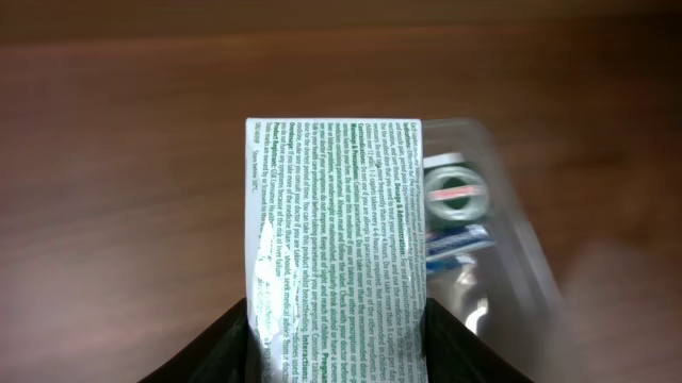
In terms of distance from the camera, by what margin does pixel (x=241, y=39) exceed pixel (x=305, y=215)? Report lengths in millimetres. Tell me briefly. Pixel (x=241, y=39) is 399 mm farther back.
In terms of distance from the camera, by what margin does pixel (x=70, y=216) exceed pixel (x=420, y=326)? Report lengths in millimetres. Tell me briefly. Pixel (x=70, y=216) is 283 mm farther back.
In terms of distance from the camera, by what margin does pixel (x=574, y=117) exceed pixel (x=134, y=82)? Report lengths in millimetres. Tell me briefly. Pixel (x=574, y=117) is 102 mm farther back.
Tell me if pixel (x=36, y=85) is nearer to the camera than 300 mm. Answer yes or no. no
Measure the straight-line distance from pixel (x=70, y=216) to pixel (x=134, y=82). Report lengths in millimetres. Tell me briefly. Around 180 mm.
